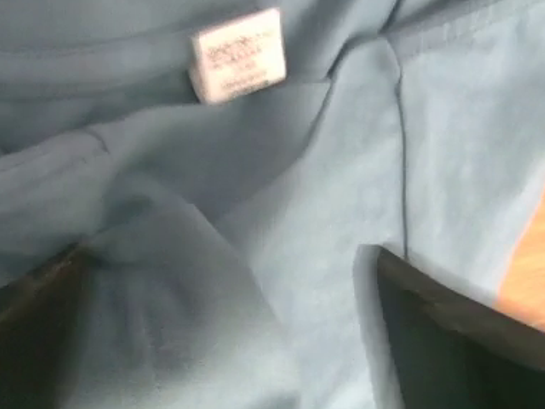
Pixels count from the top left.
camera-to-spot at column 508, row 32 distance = 20.9 centimetres
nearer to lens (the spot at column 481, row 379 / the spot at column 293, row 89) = The spot at column 481, row 379
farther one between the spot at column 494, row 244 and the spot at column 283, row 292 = The spot at column 494, row 244
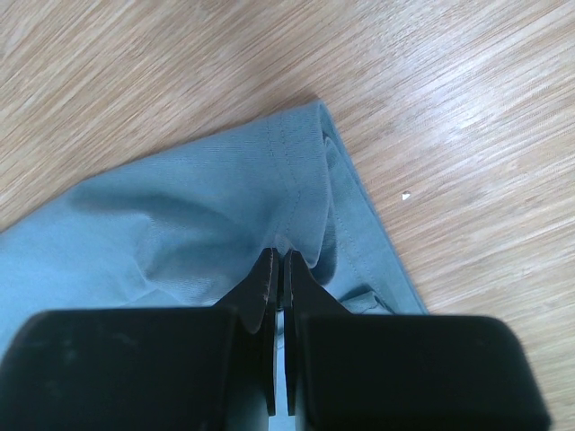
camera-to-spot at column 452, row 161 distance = 16.3 centimetres
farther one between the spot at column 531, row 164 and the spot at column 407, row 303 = The spot at column 407, row 303
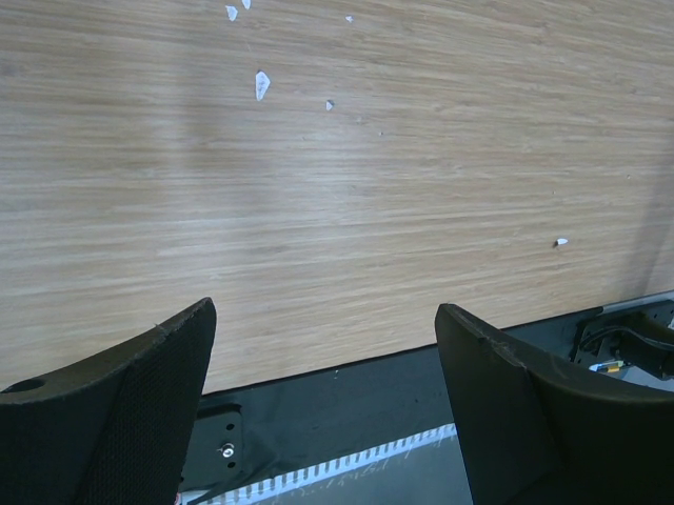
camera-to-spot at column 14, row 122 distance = 21.0 centimetres
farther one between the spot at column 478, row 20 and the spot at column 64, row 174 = The spot at column 478, row 20
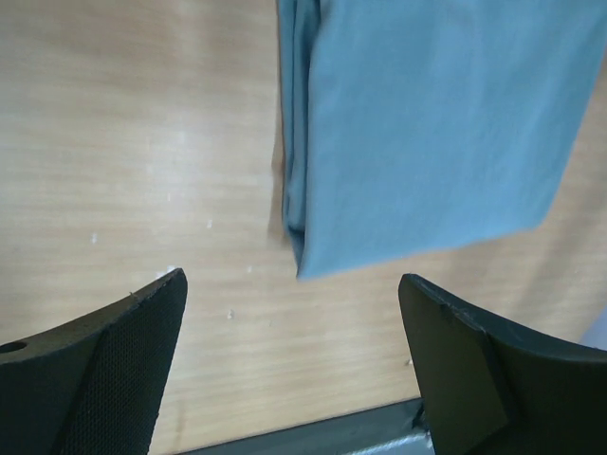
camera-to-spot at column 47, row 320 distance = 28.4 centimetres
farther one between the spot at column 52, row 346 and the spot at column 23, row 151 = The spot at column 23, row 151
